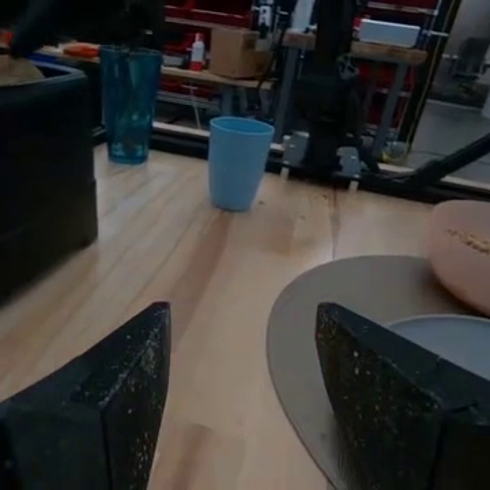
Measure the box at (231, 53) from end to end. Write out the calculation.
Physical size ≈ 33.1 cm
Edges: (209, 52), (269, 56)
Apparent size = sqrt((269 - 209)^2 + (56 - 52)^2) = 60 px
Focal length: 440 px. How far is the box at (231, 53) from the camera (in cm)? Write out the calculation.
Distance = focal length * physical size / apparent size = 440 * 33.1 / 60 = 242.7 cm
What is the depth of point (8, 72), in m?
0.329
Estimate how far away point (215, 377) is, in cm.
30.2
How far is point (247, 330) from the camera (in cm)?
35.2
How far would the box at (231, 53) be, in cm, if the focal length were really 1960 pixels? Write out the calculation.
Distance = focal length * physical size / apparent size = 1960 * 33.1 / 60 = 1081.3 cm
